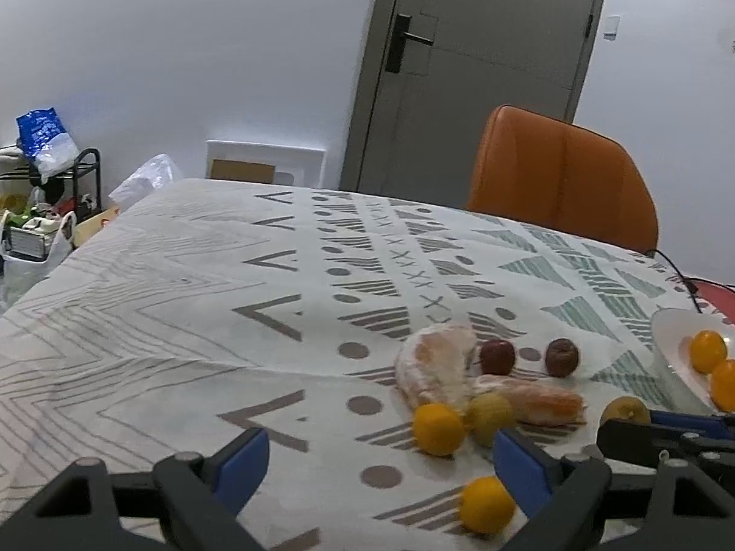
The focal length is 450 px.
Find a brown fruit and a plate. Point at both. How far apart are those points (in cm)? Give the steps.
Brown fruit: at (562, 358), depth: about 28.5 cm
Plate: at (674, 325), depth: about 34.2 cm
Difference in the image plane: about 13.9 cm
Depth difference = 34.2 - 28.5 = 5.7 cm
Total distance = sqrt(difference in the image plane^2 + depth difference^2) = sqrt(13.9^2 + 5.7^2) = 15.0 cm
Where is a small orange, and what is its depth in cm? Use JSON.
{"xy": [487, 506], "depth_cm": 17.2}
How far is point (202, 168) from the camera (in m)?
1.59
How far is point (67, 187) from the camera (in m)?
1.41
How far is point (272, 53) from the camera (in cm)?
140.8
